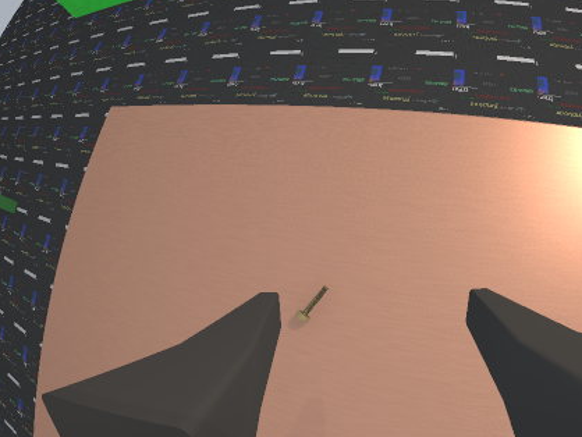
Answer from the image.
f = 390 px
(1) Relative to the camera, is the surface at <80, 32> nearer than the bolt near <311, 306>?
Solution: no
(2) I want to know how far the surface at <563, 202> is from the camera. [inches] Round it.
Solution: 8 in
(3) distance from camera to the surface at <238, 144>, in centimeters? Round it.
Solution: 32 cm
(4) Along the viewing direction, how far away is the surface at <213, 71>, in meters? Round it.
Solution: 1.55 m
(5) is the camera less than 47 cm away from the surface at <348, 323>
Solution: yes
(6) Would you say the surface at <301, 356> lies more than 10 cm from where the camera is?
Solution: yes
